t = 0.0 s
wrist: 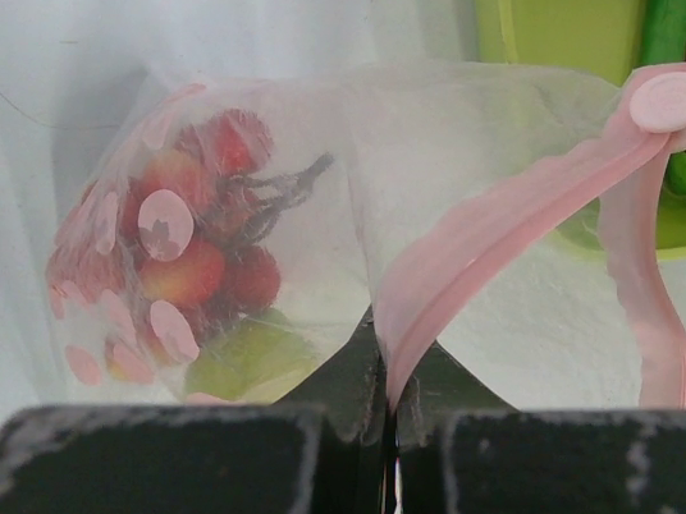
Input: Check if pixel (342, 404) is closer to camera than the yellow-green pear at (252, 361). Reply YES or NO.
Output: YES
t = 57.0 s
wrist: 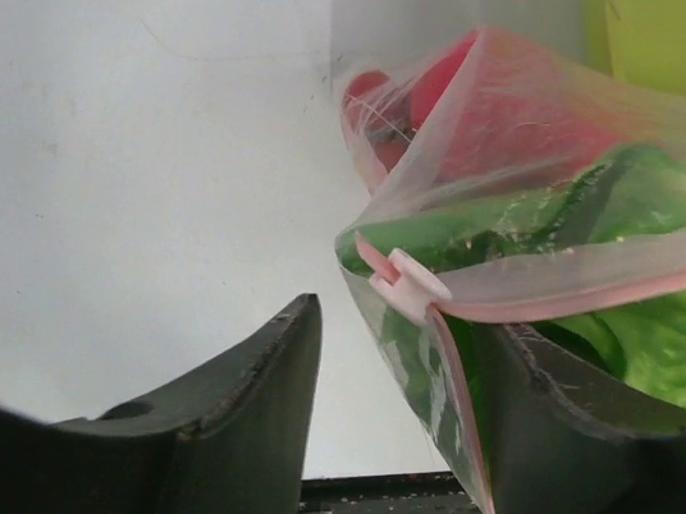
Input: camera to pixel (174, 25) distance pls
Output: I'd estimate 0.390 metres.
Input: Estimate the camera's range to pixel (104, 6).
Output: The camera is 0.388 metres from pixel (104, 6).
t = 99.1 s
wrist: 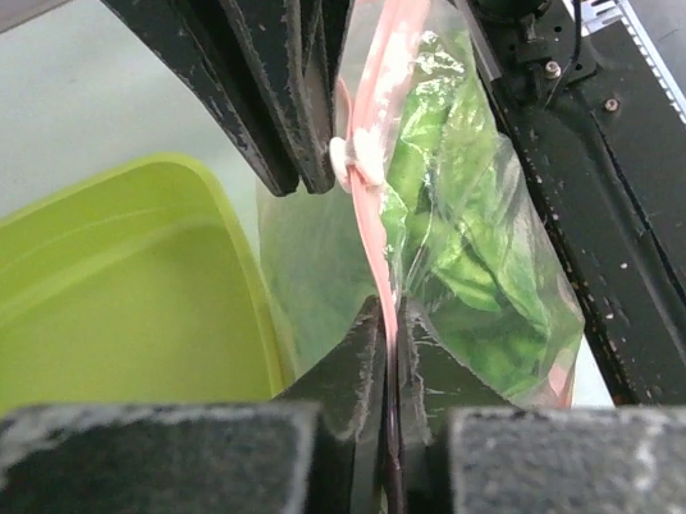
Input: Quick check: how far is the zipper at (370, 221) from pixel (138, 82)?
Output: I'd say 0.502 metres.
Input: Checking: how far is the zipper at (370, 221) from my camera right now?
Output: 0.141 metres, roughly.
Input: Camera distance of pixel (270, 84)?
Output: About 0.118 metres from the camera.
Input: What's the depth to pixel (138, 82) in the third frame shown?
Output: 0.566 metres from the camera.
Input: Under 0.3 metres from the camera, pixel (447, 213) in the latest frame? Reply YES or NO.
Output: YES
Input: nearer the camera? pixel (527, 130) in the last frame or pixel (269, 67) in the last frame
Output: It's pixel (269, 67) in the last frame.
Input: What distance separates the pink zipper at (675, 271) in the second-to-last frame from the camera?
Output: That's 0.105 metres.
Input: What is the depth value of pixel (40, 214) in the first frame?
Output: Roughly 0.353 metres from the viewpoint.
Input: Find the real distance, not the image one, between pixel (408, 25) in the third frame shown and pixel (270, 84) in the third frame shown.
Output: The distance is about 0.063 metres.
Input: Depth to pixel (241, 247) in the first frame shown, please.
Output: It's roughly 0.365 metres from the lens.
